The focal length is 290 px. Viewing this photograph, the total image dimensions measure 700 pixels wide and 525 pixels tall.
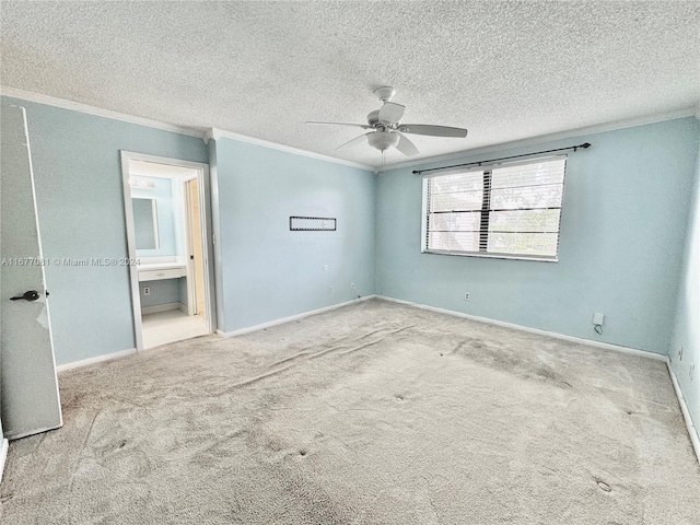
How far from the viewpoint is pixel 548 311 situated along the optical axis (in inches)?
144

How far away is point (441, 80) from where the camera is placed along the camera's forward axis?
2172 millimetres

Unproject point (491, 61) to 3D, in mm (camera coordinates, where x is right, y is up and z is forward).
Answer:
(932, 1320, 1932)

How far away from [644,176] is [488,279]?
6.29 ft

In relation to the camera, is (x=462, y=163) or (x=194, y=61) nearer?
(x=194, y=61)

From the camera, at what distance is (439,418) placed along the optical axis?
2.07 metres

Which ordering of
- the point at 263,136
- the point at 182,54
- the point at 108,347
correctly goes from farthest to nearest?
the point at 263,136 → the point at 108,347 → the point at 182,54

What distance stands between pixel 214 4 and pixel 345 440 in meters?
2.50

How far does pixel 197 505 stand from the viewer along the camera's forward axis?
1.40m

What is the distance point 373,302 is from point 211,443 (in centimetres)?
373

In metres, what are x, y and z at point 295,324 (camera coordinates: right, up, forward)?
(-0.76, -0.87, 4.12)

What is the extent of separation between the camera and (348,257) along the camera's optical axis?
509cm

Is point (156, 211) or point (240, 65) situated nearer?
point (240, 65)

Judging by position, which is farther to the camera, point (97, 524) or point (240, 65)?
point (240, 65)

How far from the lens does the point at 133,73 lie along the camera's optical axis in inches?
82.1

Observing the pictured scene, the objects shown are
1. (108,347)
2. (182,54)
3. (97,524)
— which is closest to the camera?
(97,524)

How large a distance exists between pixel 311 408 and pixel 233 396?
0.65 meters

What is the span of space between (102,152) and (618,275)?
212 inches

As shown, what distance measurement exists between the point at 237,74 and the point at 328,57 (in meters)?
0.71

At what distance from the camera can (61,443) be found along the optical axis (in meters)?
1.80

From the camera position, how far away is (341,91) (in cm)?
233

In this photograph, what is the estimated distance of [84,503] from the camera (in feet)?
4.60

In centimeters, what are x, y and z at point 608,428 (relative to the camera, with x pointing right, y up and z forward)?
(172, -110, 196)
